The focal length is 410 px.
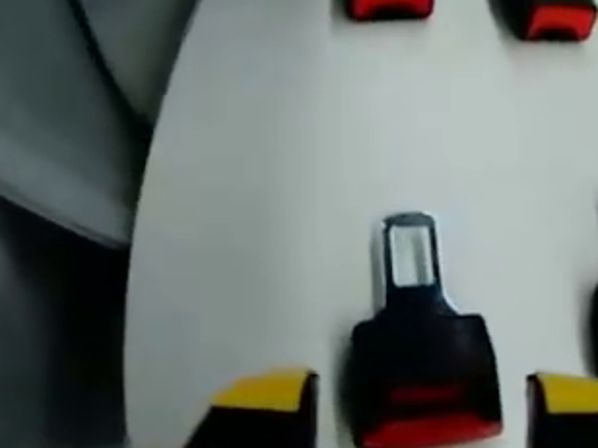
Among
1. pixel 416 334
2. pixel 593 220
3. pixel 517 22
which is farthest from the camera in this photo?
pixel 517 22

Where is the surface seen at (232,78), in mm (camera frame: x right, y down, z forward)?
(-40, -78, 215)

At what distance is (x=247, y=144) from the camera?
0.643 ft

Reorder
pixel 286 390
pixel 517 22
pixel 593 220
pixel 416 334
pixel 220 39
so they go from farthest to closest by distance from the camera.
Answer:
pixel 220 39
pixel 517 22
pixel 593 220
pixel 416 334
pixel 286 390

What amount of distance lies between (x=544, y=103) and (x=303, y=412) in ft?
0.619

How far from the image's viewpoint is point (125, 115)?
22.3cm

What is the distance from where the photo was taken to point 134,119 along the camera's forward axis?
229 millimetres

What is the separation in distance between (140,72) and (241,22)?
7.2 cm

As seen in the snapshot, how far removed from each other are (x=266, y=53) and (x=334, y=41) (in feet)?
0.128

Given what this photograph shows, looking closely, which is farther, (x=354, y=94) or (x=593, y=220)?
(x=354, y=94)

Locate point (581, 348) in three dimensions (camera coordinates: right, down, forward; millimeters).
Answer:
(111, 54, 133)

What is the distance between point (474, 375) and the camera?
0.376ft

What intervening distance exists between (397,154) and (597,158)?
103 mm

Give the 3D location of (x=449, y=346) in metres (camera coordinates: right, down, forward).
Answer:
(0.047, 0.040, 0.122)

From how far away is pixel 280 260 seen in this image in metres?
0.170

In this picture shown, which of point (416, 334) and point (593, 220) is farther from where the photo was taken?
point (593, 220)

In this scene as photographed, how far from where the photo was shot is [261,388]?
0.099 meters

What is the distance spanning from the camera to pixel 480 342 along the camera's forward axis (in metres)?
0.121

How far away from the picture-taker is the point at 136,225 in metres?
0.189

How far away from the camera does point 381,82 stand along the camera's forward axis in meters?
0.199

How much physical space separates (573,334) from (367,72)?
16.2 cm

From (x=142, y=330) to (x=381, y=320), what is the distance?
104 millimetres
